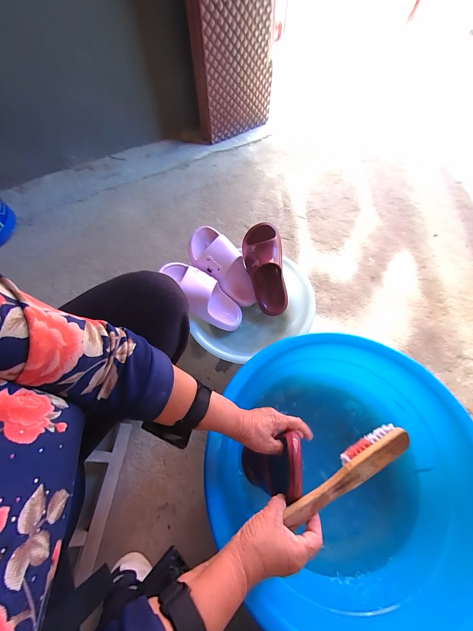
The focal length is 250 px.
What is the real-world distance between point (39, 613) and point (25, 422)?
0.136 meters

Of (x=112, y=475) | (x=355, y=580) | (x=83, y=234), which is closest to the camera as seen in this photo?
(x=355, y=580)

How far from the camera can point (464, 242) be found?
2.700 ft

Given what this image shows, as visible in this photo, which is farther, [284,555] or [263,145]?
[263,145]

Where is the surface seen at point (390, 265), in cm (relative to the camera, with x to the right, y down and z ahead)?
(49.3, -15.9, 78.9)

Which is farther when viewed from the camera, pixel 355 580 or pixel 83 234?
pixel 83 234

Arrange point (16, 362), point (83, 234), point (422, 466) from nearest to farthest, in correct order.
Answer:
1. point (16, 362)
2. point (422, 466)
3. point (83, 234)

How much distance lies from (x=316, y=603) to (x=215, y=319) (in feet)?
1.734

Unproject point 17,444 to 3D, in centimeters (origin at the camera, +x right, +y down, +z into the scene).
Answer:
(-16.4, 9.7, 18.5)

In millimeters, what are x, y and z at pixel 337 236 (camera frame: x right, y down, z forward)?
(350, -273, 854)

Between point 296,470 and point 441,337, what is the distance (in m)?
0.601

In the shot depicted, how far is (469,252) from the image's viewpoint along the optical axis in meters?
0.807

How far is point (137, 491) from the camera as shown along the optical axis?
1.748 ft

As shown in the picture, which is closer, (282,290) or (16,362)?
(16,362)

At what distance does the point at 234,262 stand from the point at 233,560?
547mm

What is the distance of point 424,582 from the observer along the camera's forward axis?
1.236ft

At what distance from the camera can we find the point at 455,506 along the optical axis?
413mm

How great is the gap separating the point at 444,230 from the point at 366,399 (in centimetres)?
70.2

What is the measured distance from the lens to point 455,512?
1.339ft

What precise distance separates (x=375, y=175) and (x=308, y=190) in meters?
0.291

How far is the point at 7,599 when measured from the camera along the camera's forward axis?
15.8 centimetres

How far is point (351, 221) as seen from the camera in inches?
34.58

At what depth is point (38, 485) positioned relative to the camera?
0.631 ft
